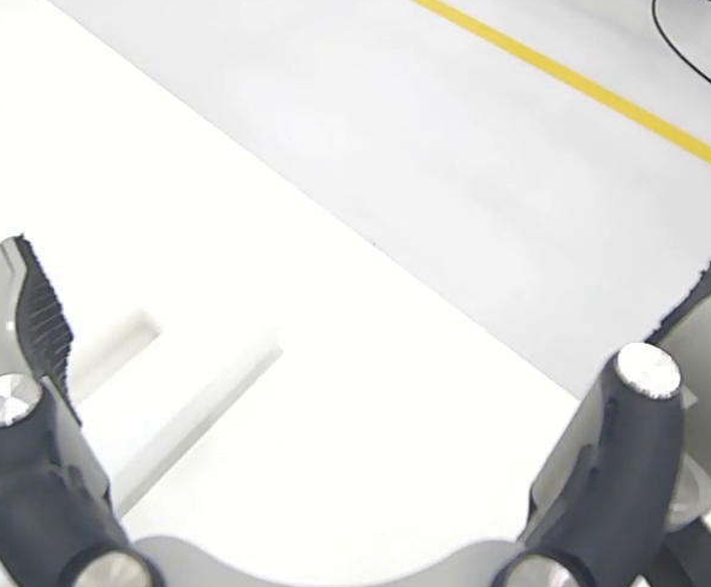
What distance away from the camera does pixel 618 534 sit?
0.071 metres

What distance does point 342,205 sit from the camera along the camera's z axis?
124.8 centimetres

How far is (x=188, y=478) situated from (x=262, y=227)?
178 millimetres

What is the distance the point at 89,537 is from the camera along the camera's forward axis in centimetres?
7.1

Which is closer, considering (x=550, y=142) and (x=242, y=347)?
(x=242, y=347)

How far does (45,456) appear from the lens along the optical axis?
8.0 cm

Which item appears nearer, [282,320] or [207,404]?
[207,404]

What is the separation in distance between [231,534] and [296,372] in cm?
9.7

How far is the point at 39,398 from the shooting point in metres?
0.085

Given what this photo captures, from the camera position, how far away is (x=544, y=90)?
1.658 m

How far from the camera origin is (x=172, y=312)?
0.339 metres

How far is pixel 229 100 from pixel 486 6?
1.071 m

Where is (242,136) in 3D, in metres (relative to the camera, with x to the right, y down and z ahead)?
(-0.273, -0.363, 1.303)

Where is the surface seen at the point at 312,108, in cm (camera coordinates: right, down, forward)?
(-11.9, -46.2, 140.1)

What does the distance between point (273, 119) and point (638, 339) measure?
0.956m

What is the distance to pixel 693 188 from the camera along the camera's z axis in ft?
5.041

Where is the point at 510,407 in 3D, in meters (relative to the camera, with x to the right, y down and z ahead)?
(0.097, 0.073, 0.381)

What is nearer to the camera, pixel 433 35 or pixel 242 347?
pixel 242 347

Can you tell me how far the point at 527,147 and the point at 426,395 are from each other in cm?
127.0

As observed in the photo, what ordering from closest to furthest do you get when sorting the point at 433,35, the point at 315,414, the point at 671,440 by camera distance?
1. the point at 671,440
2. the point at 315,414
3. the point at 433,35

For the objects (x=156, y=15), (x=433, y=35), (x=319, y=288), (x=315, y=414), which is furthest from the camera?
(x=433, y=35)

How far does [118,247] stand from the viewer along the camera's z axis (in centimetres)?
35.7

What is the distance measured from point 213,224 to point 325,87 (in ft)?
3.772
